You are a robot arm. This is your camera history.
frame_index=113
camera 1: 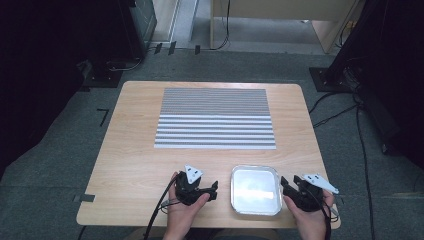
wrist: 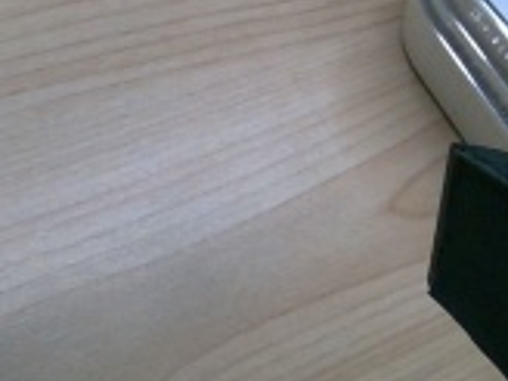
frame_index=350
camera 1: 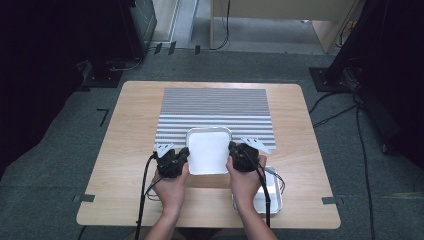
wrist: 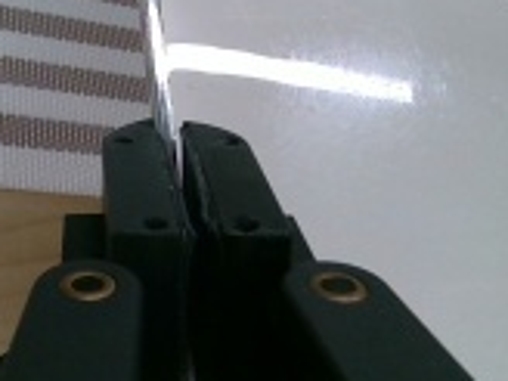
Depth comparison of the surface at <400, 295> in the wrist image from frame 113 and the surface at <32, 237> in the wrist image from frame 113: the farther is the surface at <400, 295> in the wrist image from frame 113.
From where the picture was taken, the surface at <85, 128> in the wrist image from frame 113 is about 14 centimetres away.
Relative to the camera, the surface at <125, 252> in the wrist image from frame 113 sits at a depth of 13 centimetres.
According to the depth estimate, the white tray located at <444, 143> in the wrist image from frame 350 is 18 centimetres from the camera.
